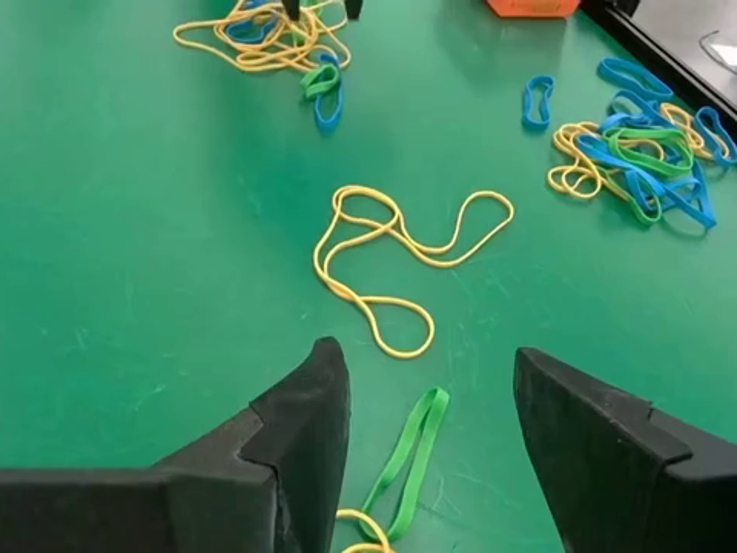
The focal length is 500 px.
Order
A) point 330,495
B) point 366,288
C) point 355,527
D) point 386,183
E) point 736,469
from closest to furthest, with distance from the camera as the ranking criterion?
point 736,469 < point 330,495 < point 355,527 < point 366,288 < point 386,183

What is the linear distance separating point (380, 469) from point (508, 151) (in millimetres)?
256

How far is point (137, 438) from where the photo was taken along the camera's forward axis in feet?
0.70

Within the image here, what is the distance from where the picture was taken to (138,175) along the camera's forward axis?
31.1 cm

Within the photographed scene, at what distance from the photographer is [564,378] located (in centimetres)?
8.6

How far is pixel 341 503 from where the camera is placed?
8.14 inches

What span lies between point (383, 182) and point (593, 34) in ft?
1.15

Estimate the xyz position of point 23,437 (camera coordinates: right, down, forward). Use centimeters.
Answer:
(-14.3, 6.7, 21.1)

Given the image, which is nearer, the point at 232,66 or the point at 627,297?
the point at 627,297

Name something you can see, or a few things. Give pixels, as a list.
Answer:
- green band [404, 444]

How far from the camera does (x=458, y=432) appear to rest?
231 millimetres

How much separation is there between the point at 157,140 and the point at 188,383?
18.0 centimetres

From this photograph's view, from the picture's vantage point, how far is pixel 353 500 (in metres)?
0.21

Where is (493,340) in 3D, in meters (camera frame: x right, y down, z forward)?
(0.067, 0.034, 0.264)

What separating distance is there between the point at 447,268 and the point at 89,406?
19.3 cm

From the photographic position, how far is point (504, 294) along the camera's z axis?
285 mm

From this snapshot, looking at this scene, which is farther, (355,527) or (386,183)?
(386,183)

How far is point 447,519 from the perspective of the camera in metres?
0.21
